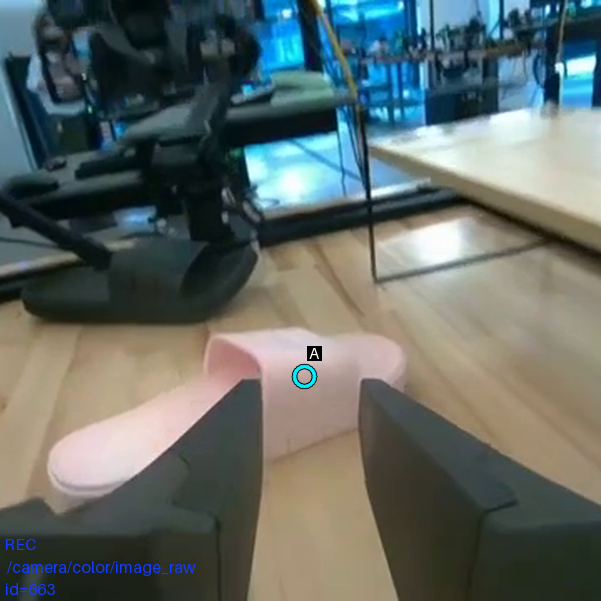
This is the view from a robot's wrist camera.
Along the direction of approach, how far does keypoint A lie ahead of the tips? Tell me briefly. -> Roughly 21.1 cm.
